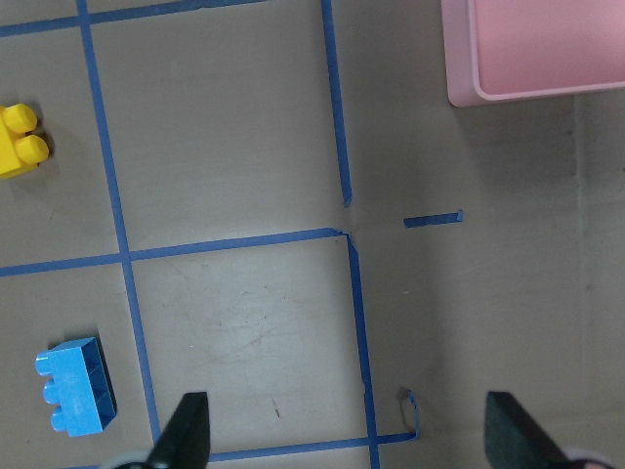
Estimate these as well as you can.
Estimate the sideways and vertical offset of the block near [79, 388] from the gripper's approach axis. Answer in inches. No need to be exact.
10 inches left and 5 inches down
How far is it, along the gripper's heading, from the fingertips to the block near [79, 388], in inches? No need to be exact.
11 inches
